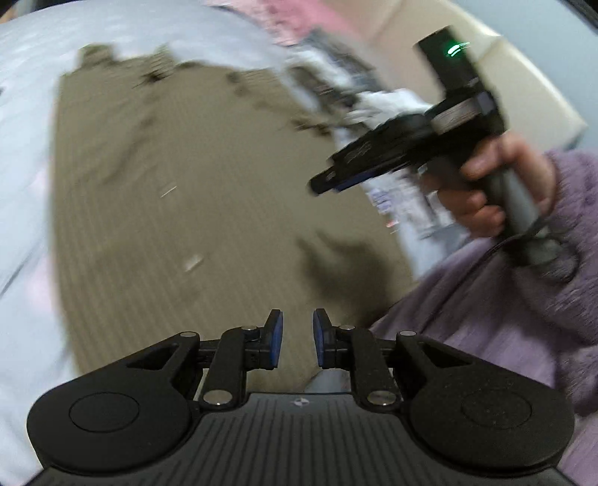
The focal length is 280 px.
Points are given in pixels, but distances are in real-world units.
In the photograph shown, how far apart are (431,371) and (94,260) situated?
30.0 centimetres

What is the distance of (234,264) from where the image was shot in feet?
1.067

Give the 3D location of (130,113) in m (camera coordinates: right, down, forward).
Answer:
(-0.287, -0.221, 0.361)

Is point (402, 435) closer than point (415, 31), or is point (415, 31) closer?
point (402, 435)

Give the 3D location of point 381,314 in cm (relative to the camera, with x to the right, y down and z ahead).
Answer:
(11.7, 10.2, 39.5)

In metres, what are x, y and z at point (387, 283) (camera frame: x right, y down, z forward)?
(0.137, 0.061, 0.432)

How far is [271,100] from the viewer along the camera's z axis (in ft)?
1.804

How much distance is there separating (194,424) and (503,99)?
1175 mm

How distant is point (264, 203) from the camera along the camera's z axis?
15.76 inches

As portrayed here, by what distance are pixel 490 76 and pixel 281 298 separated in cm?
108.4

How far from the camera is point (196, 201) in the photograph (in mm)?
346

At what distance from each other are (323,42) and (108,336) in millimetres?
750

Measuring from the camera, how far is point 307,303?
347mm

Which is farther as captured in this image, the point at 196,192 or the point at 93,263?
the point at 196,192

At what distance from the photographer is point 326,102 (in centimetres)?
57.7

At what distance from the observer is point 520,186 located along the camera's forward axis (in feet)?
0.547

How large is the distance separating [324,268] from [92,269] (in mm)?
294

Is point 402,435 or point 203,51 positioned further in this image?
point 203,51

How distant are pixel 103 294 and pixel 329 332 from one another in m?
0.236

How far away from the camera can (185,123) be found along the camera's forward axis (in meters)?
0.422

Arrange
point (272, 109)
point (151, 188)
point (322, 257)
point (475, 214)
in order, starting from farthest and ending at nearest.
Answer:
point (272, 109), point (322, 257), point (151, 188), point (475, 214)

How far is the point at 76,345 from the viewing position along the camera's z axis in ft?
0.585

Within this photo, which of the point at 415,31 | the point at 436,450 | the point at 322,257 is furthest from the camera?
the point at 415,31
